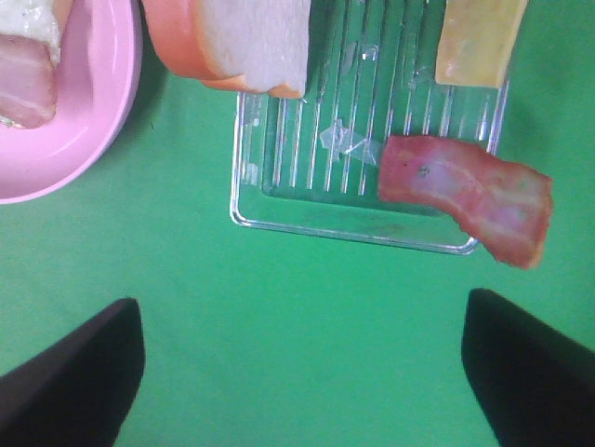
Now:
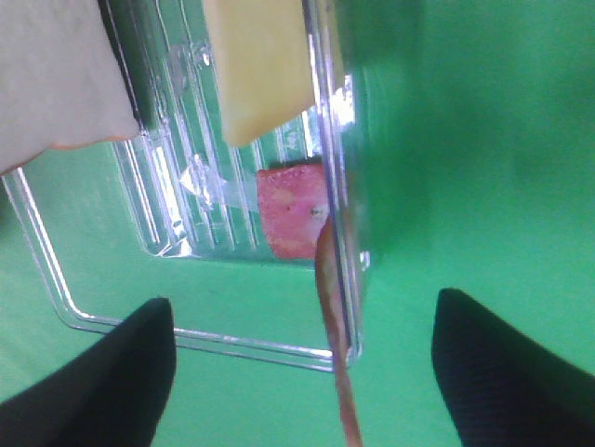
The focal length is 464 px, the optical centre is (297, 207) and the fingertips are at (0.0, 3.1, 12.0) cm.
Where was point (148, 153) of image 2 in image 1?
[298, 113]
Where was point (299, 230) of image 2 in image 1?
[406, 181]
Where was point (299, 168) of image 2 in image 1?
[424, 137]
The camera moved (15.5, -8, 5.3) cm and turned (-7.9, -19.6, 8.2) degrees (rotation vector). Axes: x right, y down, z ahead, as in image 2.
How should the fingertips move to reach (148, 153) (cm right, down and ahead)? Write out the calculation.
In image 1: (298, 113)
Lens distortion: small
With the camera's turn undone = (298, 113) rotated by (7.9, 19.6, -8.2) degrees = (446, 25)
Disparity in x = 446 - 148 = 298 px
Pixels from centre = 446 - 297 = 149 px
Depth = (focal length × move right - pixels from centre × move ahead) / disparity = (464 × 15.5 - 149 × 5.3) / 298 = (7192 - 789.7) / 298 = 6402.3 / 298 = 21.5 cm
Right of the camera = (x - centre x) × depth / focal length = (148 - 297) × 21.5 / 464 = -6.9 cm
Down from the camera = (y - centre y) × depth / focal length = (153 - 207) × 21.5 / 464 = -2.5 cm
Offset = (right, down, depth) - fingertips = (-6.9, -2.5, 21.5) - (0.0, 3.1, 12.0) = (-6.9, -5.6, 9.5) cm
Between the fingers? no
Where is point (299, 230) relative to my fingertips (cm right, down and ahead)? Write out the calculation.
In image 1: (406, 181)
Lens distortion: small
With the camera's turn undone = (406, 181) rotated by (7.9, 19.6, -8.2) degrees = (589, 75)
Disparity in x = 589 - 299 = 290 px
Pixels from centre = 589 - 297 = 292 px
Depth = (focal length × move right - pixels from centre × move ahead) / disparity = (464 × 15.5 - 292 × 5.3) / 290 = (7192 - 1547.6) / 290 = 5644.4 / 290 = 19.5 cm
Right of the camera = (x - centre x) × depth / focal length = (299 - 297) × 19.5 / 464 = 0.1 cm
Down from the camera = (y - centre y) × depth / focal length = (230 - 207) × 19.5 / 464 = 1.0 cm
Offset = (right, down, depth) - fingertips = (0.1, 1.0, 19.5) - (0.0, 3.1, 12.0) = (0.1, -2.1, 7.5) cm
Between the fingers? no
